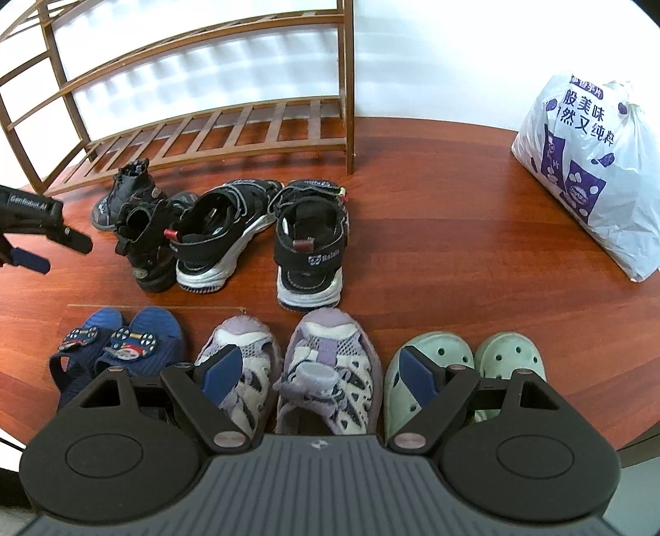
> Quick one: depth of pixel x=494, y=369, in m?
0.229 metres
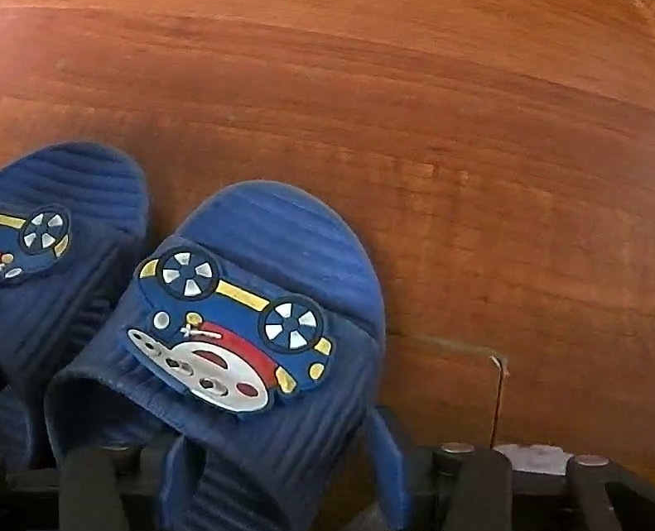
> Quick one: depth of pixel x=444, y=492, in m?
0.093 metres
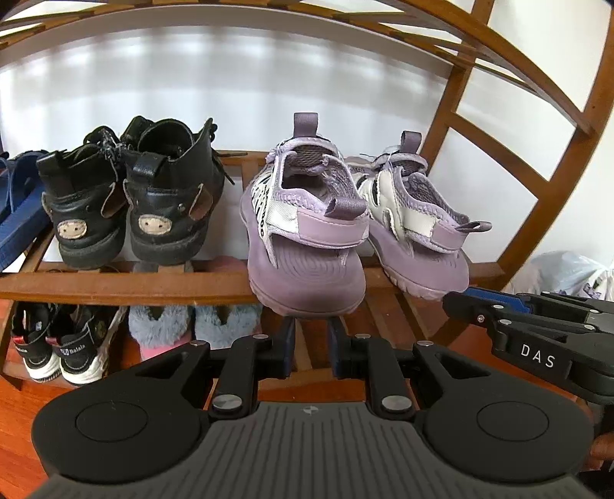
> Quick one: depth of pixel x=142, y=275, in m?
0.175 metres
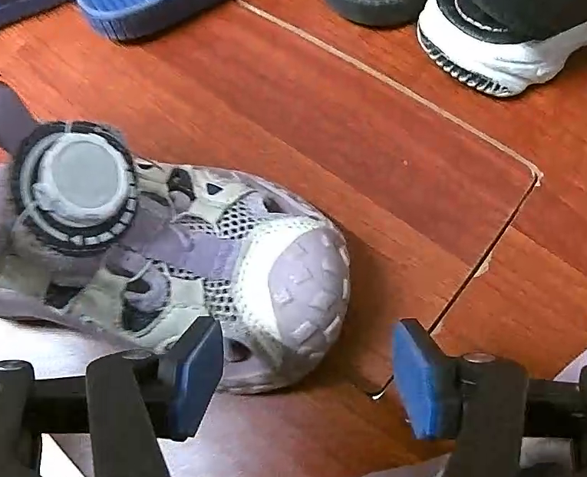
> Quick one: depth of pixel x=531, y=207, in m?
0.254 metres
